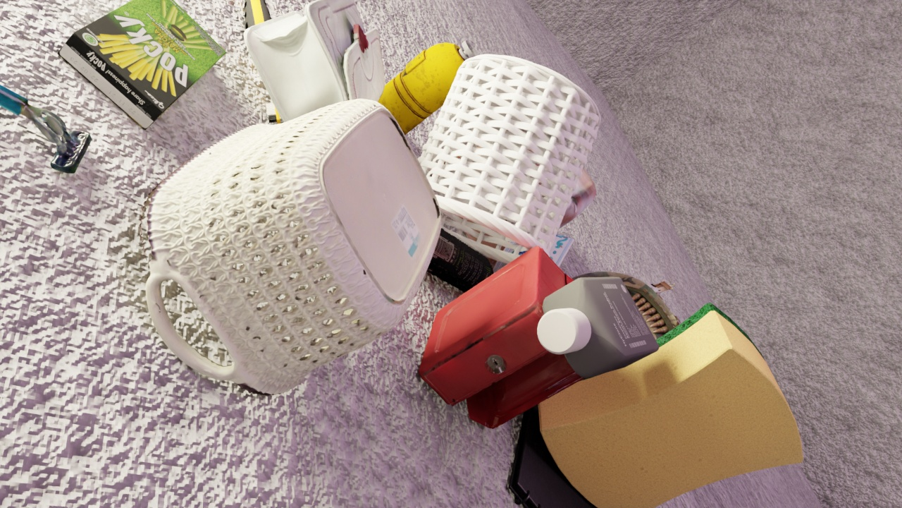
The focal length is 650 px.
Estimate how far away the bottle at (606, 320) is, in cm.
58.7
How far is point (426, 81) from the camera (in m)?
0.827
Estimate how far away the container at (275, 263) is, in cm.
51.2
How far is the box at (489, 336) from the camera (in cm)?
67.6
